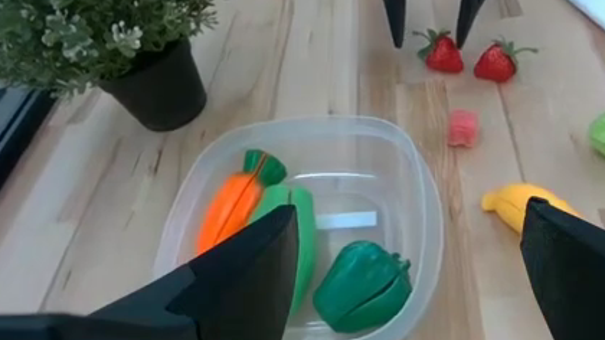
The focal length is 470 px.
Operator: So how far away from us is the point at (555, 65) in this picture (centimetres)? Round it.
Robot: Estimated at 38 centimeters.
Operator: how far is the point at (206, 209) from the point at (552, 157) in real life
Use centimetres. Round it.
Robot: It comes to 25 centimeters.
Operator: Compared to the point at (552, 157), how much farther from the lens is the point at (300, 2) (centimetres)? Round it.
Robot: I'd say 21 centimeters.
